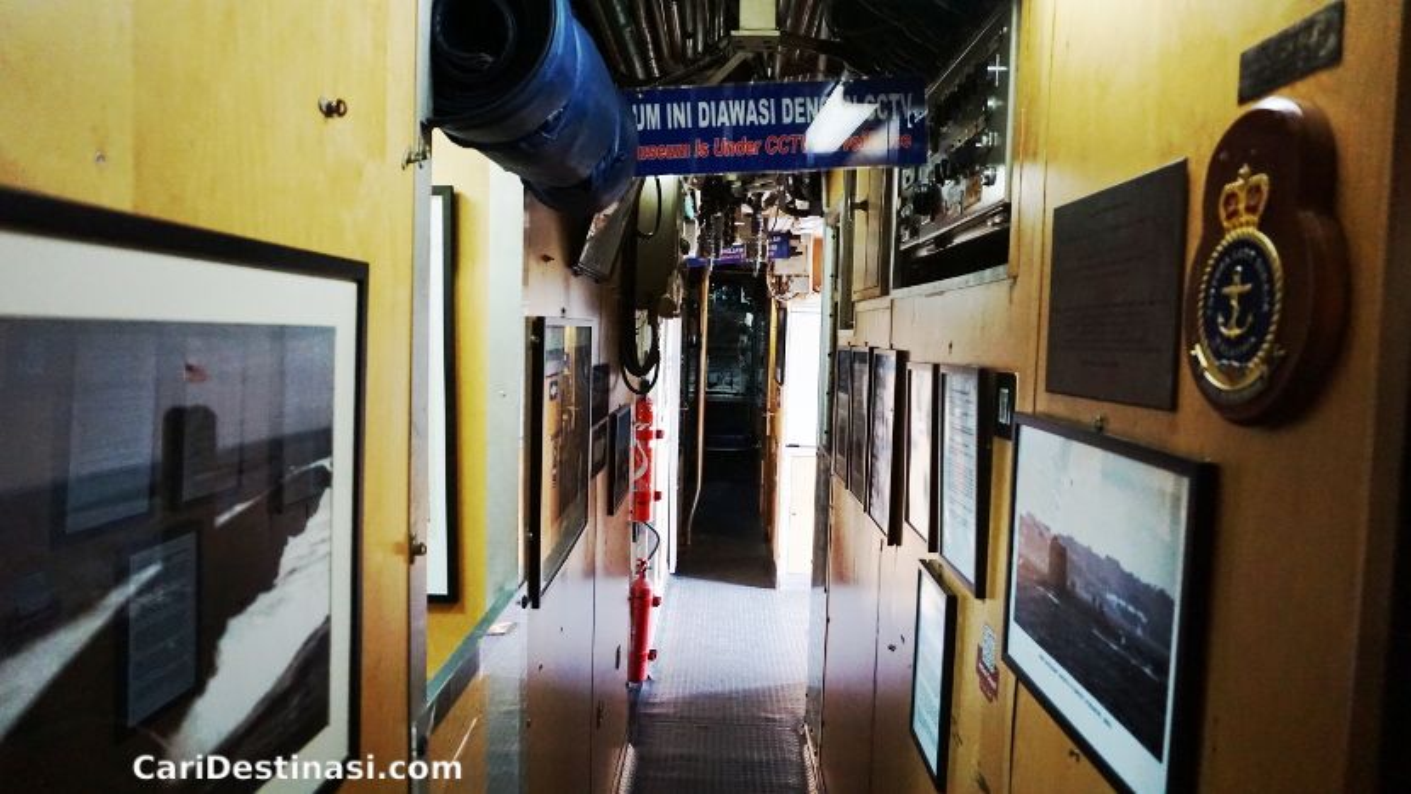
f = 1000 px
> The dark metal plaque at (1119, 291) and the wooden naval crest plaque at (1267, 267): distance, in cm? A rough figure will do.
The distance is about 23 cm.
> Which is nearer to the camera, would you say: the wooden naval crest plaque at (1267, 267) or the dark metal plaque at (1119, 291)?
The nearer one is the wooden naval crest plaque.
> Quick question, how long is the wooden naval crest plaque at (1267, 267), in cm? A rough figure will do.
Probably 27 cm.
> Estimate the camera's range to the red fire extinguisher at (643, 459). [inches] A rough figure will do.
The depth is 148 in.
